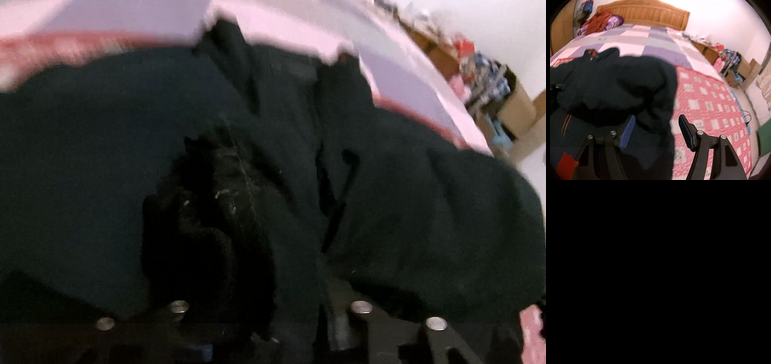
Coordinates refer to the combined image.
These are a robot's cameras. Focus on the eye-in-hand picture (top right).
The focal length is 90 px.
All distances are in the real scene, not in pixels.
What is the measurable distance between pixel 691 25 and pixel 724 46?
118.4cm

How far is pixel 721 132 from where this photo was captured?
0.231 metres

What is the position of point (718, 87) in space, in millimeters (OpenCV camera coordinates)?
(376, -46, 441)

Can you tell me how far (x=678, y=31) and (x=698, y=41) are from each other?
1.539 feet

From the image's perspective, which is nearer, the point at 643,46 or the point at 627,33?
the point at 643,46

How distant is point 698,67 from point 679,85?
32.7cm

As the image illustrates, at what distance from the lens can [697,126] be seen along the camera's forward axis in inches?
8.96

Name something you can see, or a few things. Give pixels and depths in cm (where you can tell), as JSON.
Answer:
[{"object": "pink patterned quilt", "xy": [708, 105], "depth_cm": 30.5}, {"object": "purple checked sheet", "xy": [646, 40], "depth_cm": 66.5}, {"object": "large dark navy jacket", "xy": [605, 83]}, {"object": "wooden headboard", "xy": [646, 12]}]

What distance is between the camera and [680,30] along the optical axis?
1398mm

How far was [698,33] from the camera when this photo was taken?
140.9 cm

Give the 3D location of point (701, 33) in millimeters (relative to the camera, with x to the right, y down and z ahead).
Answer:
(990, -1408, 1398)

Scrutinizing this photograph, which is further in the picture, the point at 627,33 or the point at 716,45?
the point at 716,45

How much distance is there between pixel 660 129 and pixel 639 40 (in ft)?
2.388

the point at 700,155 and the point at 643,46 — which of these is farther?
the point at 643,46

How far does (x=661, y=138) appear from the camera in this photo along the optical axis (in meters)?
0.161

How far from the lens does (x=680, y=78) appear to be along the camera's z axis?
1.207 ft

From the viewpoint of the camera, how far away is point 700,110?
27.4 cm

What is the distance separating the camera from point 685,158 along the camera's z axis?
15.9 centimetres
